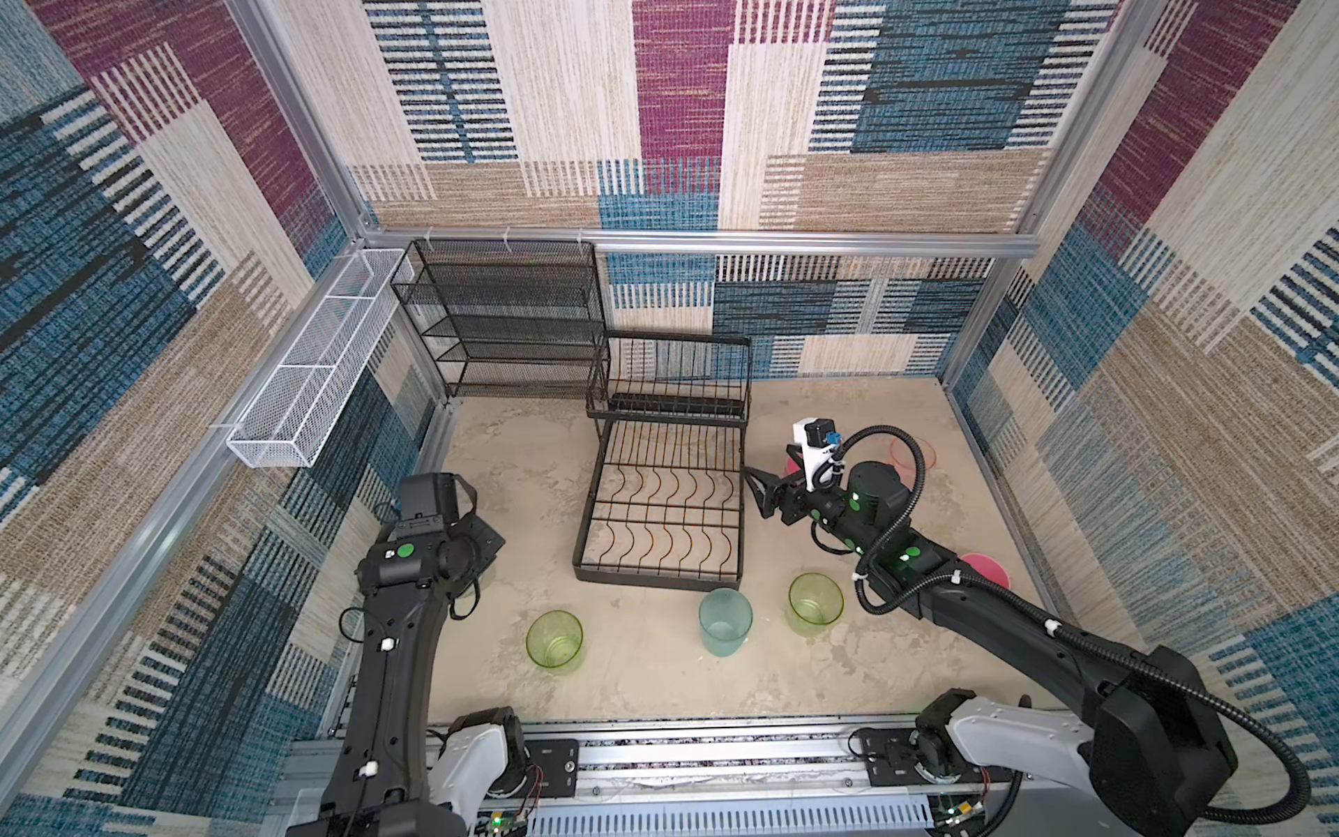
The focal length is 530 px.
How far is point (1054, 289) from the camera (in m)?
0.922
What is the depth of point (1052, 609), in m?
0.945
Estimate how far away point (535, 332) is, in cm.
116.3
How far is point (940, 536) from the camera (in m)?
0.979
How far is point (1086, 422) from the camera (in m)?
0.862
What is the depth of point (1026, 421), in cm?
100.8
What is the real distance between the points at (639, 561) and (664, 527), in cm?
8.0
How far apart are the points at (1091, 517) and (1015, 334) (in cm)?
37.6
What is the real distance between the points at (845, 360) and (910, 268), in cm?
25.7
